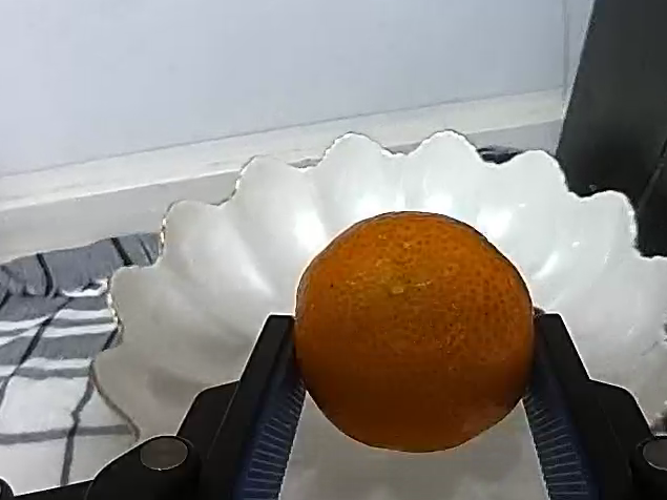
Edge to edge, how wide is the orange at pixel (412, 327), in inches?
Approx. 1.6in.
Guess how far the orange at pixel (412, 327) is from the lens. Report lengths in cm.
Approx. 10.4cm.
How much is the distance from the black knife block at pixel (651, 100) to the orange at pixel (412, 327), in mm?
Approx. 259mm.
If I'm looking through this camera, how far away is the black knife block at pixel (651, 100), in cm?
Approx. 32.3cm.
